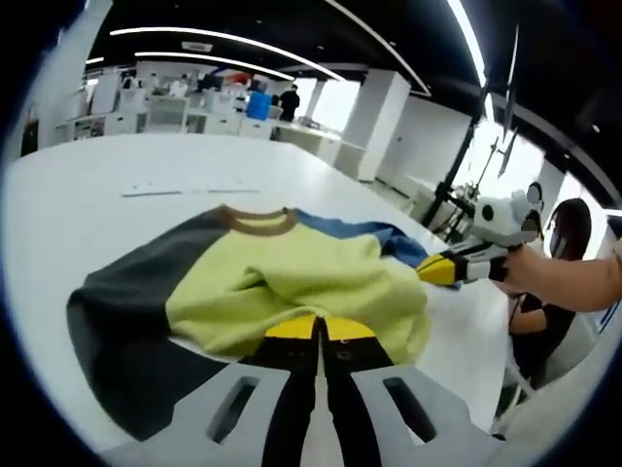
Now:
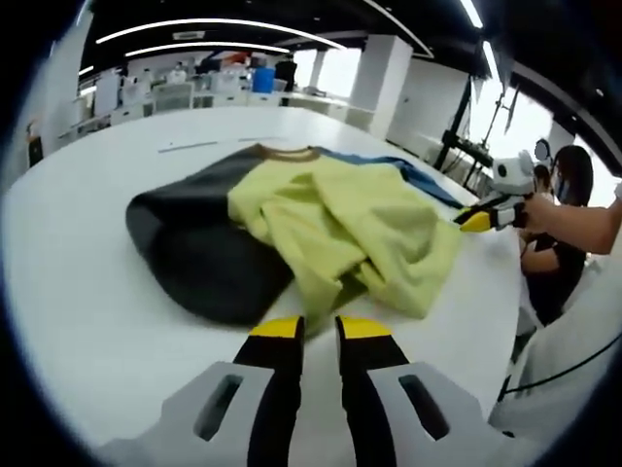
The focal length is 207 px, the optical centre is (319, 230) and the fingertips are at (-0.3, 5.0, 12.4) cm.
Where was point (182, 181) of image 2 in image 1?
[128, 262]
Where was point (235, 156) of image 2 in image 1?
[195, 223]
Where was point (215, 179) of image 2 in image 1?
[163, 264]
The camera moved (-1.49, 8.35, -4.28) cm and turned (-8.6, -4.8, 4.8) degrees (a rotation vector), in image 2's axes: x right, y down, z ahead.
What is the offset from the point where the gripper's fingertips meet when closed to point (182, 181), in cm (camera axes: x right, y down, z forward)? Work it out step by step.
In image 1: (128, 262)
Lens distortion: too large to triangulate
Depth ≈ 20.1 cm
Right of the camera ≈ -16.3 cm
Down from the camera ≈ -5.8 cm
Offset = (right, down, depth) − fingertips = (-16.3, -5.8, 20.1) − (-0.3, 5.0, 12.4) = (-16.0, -10.8, 7.7) cm
Between the fingers? no
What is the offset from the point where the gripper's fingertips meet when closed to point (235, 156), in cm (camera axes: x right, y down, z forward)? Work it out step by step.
In image 1: (195, 223)
Lens distortion: too large to triangulate
Depth ≈ 29.2 cm
Right of the camera ≈ -13.2 cm
Down from the camera ≈ -11.7 cm
Offset = (right, down, depth) − fingertips = (-13.2, -11.7, 29.2) − (-0.3, 5.0, 12.4) = (-12.9, -16.7, 16.8) cm
Between the fingers? no
